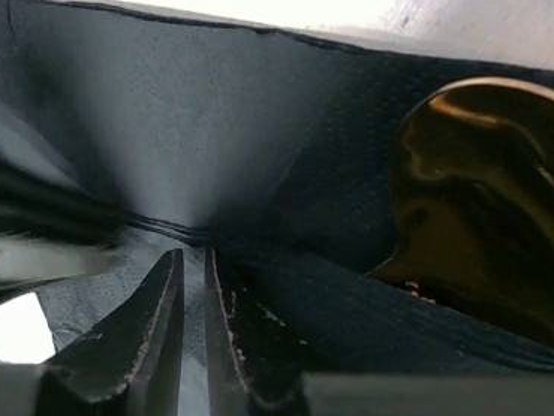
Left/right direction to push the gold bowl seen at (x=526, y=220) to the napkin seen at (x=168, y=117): left.
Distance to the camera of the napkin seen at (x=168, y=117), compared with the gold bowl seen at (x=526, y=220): farther.
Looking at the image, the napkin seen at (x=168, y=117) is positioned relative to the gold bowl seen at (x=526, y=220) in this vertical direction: up.
